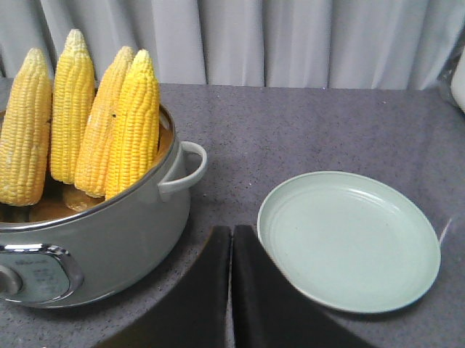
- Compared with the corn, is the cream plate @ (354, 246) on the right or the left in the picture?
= right
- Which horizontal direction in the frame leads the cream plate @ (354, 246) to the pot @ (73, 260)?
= left
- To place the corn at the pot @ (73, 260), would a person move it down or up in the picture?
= down
